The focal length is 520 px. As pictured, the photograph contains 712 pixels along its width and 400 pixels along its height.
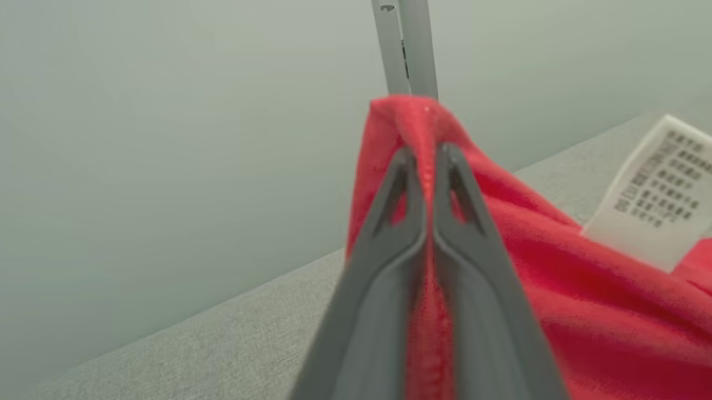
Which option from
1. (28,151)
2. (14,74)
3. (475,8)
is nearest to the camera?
(14,74)

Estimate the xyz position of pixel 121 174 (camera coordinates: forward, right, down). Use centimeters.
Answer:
(60.1, -26.1, -3.1)

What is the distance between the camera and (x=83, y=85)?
53.7cm

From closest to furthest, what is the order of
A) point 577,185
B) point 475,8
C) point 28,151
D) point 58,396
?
1. point 58,396
2. point 577,185
3. point 28,151
4. point 475,8

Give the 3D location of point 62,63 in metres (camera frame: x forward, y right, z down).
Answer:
(0.519, -0.290, -0.136)

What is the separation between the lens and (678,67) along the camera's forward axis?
0.837 meters

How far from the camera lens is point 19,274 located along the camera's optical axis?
0.622 meters

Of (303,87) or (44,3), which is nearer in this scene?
(44,3)

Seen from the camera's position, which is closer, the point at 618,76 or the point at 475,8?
the point at 475,8

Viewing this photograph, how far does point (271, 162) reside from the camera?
0.659 m

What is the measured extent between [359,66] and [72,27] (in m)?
0.309

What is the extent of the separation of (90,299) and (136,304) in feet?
0.177

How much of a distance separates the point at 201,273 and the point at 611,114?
2.264 ft

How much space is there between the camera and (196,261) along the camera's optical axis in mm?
698

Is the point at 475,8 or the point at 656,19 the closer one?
the point at 475,8

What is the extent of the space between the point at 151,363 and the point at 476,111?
20.86 inches

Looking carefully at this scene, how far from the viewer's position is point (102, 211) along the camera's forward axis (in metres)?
0.616

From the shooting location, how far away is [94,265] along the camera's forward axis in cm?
64.9

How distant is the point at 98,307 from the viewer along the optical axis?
2.238ft

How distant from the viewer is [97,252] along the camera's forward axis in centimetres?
64.1

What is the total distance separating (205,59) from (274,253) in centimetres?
28.9

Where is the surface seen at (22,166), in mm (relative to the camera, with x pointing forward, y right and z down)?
(560, -345, -36)

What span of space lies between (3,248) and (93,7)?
28.8 centimetres
